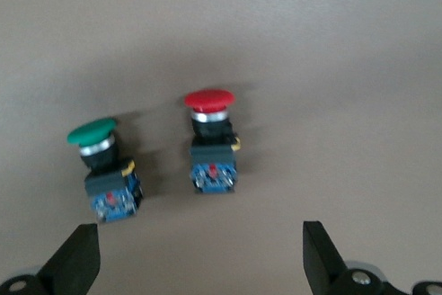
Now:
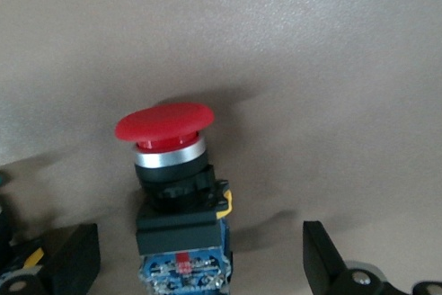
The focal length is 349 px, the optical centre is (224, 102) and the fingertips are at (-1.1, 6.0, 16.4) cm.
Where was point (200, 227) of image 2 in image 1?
[223, 153]
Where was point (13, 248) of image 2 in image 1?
[118, 161]
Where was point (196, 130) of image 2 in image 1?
[224, 105]
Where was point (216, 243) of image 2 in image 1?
[230, 162]
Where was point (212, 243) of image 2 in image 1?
[228, 162]
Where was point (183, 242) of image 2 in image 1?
[213, 160]
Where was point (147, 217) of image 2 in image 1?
[195, 145]
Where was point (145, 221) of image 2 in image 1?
[194, 148]
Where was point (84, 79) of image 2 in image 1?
[159, 59]
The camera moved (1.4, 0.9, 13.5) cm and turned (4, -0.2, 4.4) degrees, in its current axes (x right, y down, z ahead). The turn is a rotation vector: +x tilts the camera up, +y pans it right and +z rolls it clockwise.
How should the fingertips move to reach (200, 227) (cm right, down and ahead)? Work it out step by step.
Match in image 1: (223, 153)
Lens distortion: small
Corrected for the turn = (223, 153) rotated by (-4, 0.2, -4.4) degrees = (229, 178)
Parallax in y = 178 - 227 = -49 px
Pixels from centre = 178 - 102 = 76 px
Depth = (focal length * move down - pixels from centre * move ahead) / parallax = (349 * 0.9 - 76 * 13.5) / (-49) = (314.1 - 1026) / (-49) = -711.9 / (-49) = 14.5 cm
Right of the camera = (x - centre x) * depth / focal length = (200 - 224) * 14.5 / 349 = -1.0 cm
Down from the camera = (y - centre y) * depth / focal length = (227 - 102) * 14.5 / 349 = 5.2 cm
Offset = (right, down, depth) - fingertips = (-1.0, 5.2, 14.5) - (-1.1, 6.0, 16.4) = (0.1, -0.8, -1.9) cm
Between the fingers? yes
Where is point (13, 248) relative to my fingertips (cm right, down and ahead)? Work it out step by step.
Match in image 1: (118, 161)
Lens distortion: small
Corrected for the turn = (118, 161) rotated by (-4, 0.2, -4.4) degrees = (124, 194)
Parallax in x = 124 - 13 = 111 px
Pixels from centre = 124 - 224 = -100 px
Depth = (focal length * move right - pixels from centre * move ahead) / parallax = (349 * 1.4 - (-100) * 13.5) / 111 = (488.6 - (-1350)) / 111 = 1838.6 / 111 = 16.6 cm
Right of the camera ~ -10.2 cm
Down from the camera ~ 7.1 cm
Offset = (right, down, depth) - fingertips = (-10.2, 7.1, 16.6) - (-1.1, 6.0, 16.4) = (-9.1, 1.1, 0.2) cm
Between the fingers? no
